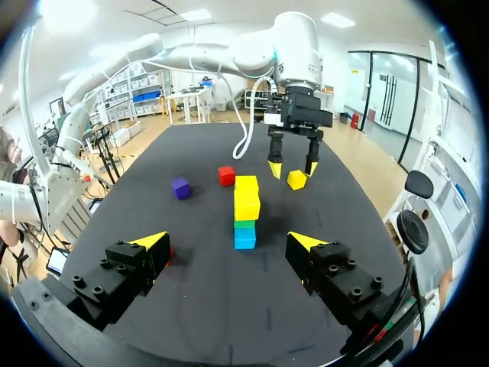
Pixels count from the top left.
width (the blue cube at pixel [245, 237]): 1.2 inches
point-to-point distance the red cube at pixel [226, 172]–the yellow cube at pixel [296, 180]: 6.0 inches
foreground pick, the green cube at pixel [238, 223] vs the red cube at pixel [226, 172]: the green cube
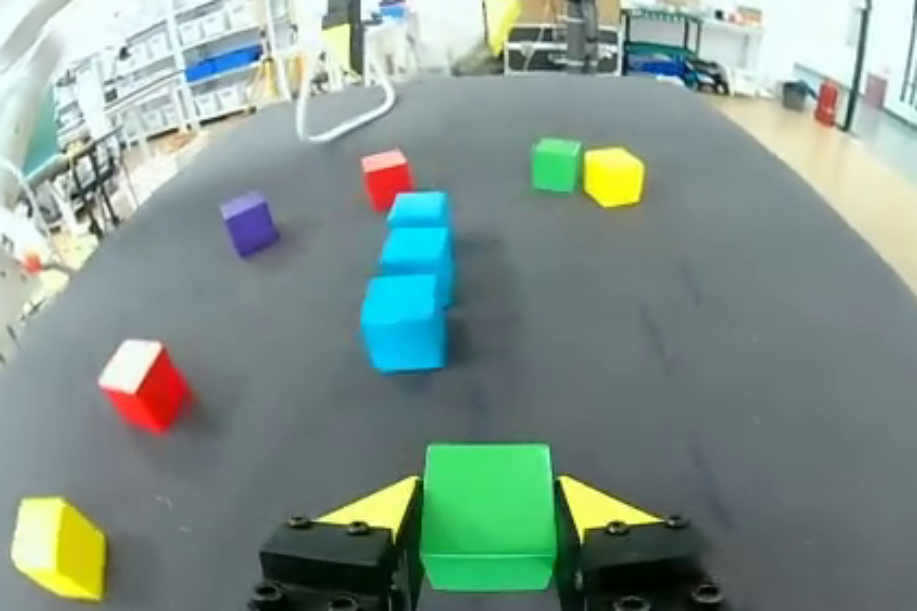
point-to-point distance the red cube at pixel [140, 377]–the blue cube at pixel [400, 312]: 4.8 inches
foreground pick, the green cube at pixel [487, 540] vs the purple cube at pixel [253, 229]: the green cube
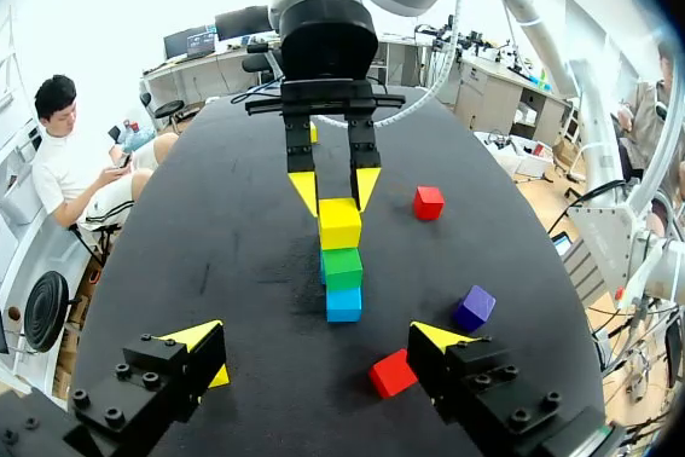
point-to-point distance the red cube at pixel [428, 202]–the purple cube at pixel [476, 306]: 5.5 inches
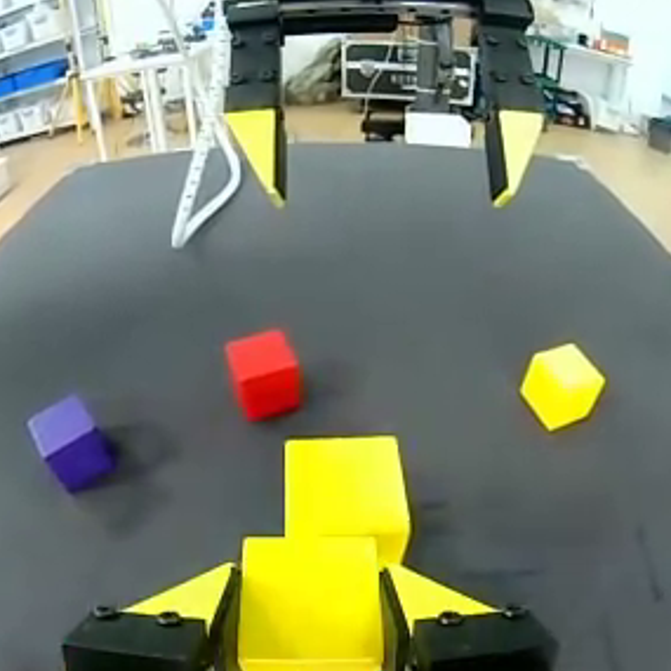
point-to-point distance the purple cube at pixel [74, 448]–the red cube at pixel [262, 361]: 4.0 inches
